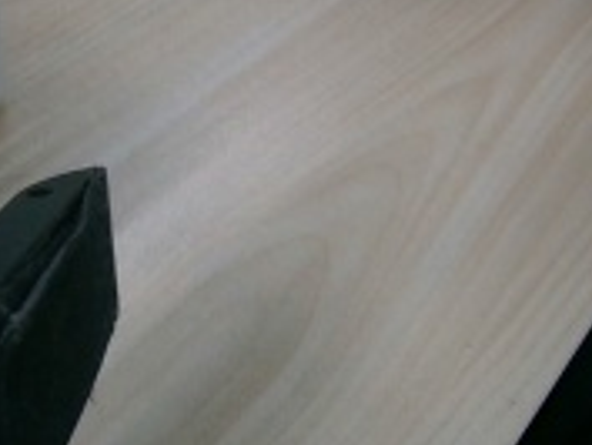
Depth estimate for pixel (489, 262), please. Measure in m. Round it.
Close to 0.19 meters.
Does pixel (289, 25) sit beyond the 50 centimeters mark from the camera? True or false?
False.
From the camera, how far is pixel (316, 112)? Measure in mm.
The camera is 192 millimeters from pixel (316, 112).
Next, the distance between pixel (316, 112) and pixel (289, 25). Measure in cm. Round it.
Best guess: 3 centimeters.
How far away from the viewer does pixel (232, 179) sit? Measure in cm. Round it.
Its depth is about 18 centimeters.
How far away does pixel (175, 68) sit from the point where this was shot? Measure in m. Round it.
0.19 meters or so.
